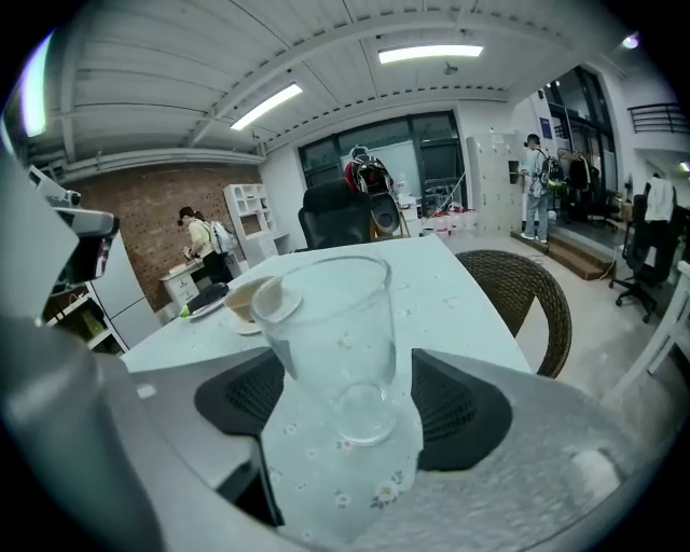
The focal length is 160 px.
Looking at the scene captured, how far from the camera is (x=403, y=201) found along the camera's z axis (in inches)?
106.77

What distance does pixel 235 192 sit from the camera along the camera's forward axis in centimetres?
267.5

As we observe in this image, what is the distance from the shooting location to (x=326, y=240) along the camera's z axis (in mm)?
1061

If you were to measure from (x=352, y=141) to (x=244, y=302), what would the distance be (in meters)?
3.987

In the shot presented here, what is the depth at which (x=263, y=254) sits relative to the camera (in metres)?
2.913

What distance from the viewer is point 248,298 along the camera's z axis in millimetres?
295

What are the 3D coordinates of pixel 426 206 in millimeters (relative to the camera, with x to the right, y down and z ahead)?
(1712, -1336, 3101)

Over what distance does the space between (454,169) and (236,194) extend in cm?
442.0

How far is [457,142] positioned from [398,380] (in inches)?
162.95

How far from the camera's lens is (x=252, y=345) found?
211 millimetres

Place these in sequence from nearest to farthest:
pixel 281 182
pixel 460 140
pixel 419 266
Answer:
pixel 419 266
pixel 460 140
pixel 281 182

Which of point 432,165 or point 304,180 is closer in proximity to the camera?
point 432,165

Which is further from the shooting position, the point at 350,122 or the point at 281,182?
the point at 281,182

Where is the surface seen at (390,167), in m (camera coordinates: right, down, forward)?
(0.956, -2.144, 3.023)

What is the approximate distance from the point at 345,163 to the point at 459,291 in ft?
12.690

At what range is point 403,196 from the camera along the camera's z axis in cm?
270.0

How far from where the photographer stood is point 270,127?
2460mm

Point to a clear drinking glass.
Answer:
[334, 334]
